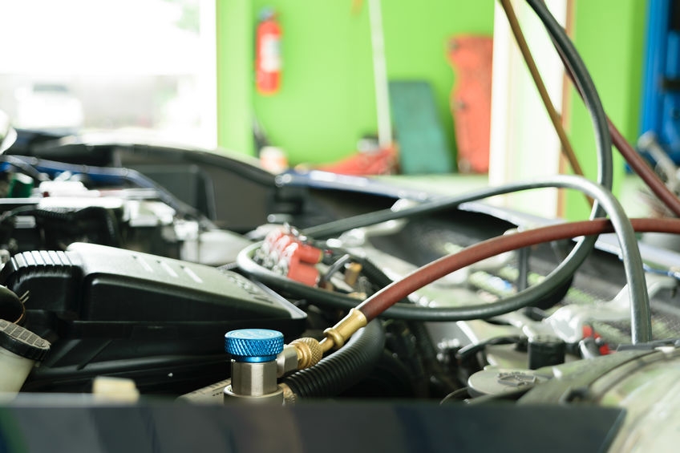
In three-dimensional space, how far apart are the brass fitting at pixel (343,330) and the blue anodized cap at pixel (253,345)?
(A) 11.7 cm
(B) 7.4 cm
(B) 7.4 cm
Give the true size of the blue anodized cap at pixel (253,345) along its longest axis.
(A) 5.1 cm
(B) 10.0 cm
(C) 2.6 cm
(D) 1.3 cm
(C) 2.6 cm
